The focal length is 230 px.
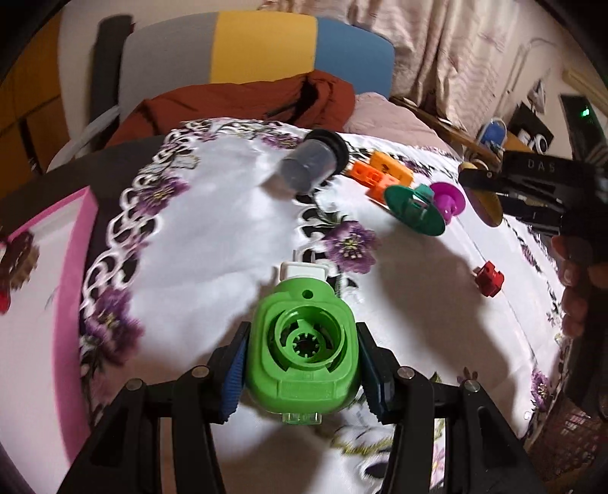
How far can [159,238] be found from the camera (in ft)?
0.539

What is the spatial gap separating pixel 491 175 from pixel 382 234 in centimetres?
11.9

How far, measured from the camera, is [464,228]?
26.8 centimetres

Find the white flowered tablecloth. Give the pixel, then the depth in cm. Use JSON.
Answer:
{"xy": [213, 243], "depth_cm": 17.0}

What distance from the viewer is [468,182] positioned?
15.7cm

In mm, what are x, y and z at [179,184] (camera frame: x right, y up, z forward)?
(-127, 85, 209)

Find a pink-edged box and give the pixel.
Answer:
[72, 289]

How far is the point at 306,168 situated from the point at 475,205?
160mm

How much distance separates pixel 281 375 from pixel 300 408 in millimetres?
16

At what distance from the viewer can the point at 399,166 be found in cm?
28.9

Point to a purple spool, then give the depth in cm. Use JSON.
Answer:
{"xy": [448, 198], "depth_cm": 23.8}

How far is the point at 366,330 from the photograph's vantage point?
4.16 inches

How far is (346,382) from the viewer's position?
84mm

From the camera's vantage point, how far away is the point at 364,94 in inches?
29.62

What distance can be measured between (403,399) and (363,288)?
0.105 meters

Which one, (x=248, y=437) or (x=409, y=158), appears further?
(x=409, y=158)

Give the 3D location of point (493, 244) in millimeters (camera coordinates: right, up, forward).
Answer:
(290, 32, 265)

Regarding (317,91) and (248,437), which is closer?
(248,437)

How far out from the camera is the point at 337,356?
9.3 cm

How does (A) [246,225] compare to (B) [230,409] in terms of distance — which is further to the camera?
(A) [246,225]
